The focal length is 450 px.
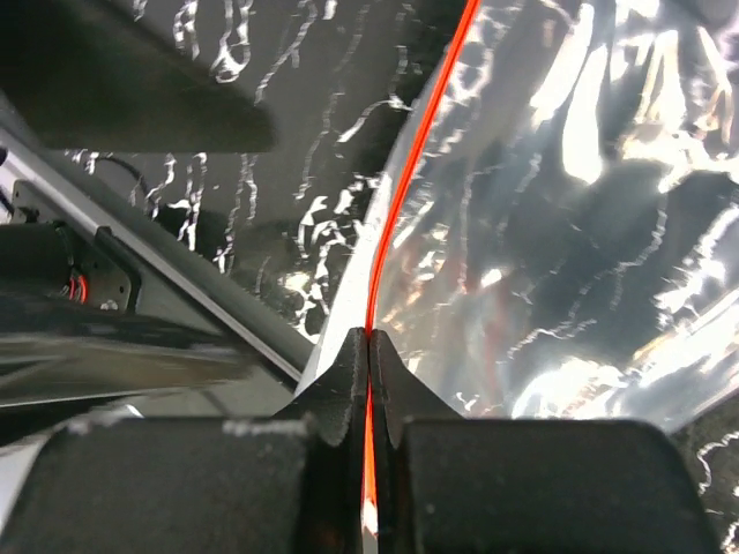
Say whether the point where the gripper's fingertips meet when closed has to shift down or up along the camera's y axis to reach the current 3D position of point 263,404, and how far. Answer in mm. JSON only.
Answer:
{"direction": "down", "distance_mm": 65}

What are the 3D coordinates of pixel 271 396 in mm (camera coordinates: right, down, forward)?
(-69, 77, 305)

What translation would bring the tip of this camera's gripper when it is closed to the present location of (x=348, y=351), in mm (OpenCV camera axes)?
(-5, -1, -27)

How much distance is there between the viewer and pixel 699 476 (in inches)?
7.41

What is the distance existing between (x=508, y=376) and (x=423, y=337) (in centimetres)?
4.8

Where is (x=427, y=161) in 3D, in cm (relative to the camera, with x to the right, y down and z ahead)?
(2.7, -6.2, 23.1)

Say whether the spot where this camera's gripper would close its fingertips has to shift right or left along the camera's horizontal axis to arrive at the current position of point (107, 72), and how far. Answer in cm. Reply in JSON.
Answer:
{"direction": "left", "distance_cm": 7.1}

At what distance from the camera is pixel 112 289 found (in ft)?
1.227

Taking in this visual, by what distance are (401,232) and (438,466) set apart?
21.6cm

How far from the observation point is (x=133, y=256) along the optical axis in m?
0.367

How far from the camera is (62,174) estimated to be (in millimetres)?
409

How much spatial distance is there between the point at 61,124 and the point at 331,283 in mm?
161

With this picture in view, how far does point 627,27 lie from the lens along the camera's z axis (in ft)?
0.597

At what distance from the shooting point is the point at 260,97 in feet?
0.922

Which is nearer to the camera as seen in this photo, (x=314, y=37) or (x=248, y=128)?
(x=248, y=128)

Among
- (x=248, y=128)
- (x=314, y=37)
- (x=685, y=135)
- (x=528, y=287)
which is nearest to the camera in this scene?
(x=248, y=128)

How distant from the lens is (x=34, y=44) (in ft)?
0.374

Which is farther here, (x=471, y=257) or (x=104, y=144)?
(x=471, y=257)

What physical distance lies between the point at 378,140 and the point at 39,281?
12.33 inches

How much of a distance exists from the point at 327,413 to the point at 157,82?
4.12 inches

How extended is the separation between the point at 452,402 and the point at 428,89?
16.2 centimetres

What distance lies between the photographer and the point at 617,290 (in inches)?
7.69

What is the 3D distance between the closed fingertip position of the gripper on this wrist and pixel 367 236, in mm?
114

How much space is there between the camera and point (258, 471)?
0.104 ft

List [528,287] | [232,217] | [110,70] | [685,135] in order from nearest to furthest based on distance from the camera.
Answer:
[110,70]
[685,135]
[528,287]
[232,217]

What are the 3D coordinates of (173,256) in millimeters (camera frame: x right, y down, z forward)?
(-152, -19, 343)

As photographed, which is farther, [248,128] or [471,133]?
[471,133]
